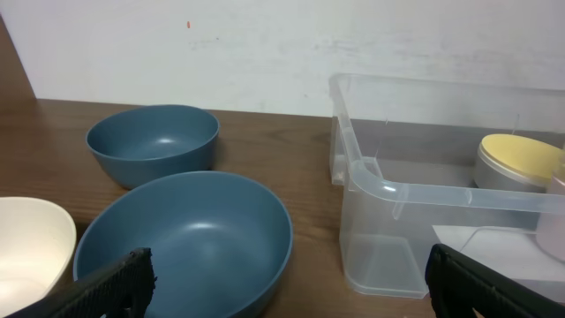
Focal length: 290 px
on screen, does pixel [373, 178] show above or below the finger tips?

above

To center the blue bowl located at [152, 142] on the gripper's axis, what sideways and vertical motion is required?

left: 21.4 cm / down: 10.6 cm

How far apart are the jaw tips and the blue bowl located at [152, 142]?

42.8 cm

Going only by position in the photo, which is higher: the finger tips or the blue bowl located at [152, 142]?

the blue bowl located at [152, 142]

